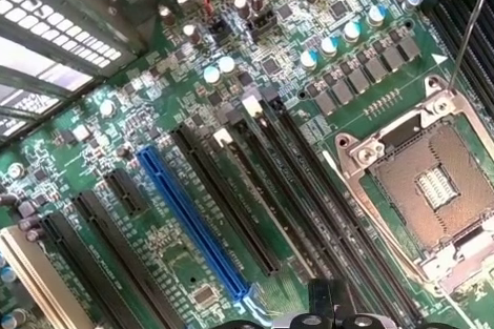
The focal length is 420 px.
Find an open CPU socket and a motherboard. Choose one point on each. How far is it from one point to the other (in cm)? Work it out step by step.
Open CPU socket: pixel (438, 185), depth ≈ 21.8 cm
Motherboard: pixel (181, 279), depth ≈ 22.0 cm
Difference across the image ≈ 14.5 cm
Depth difference = 22.0 - 21.8 = 0.2 cm
Distance = sqrt(difference across the image^2 + depth difference^2) = sqrt(14.5^2 + 0.2^2) = 14.5 cm
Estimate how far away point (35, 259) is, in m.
0.207
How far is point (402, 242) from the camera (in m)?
0.219
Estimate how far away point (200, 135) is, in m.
0.216
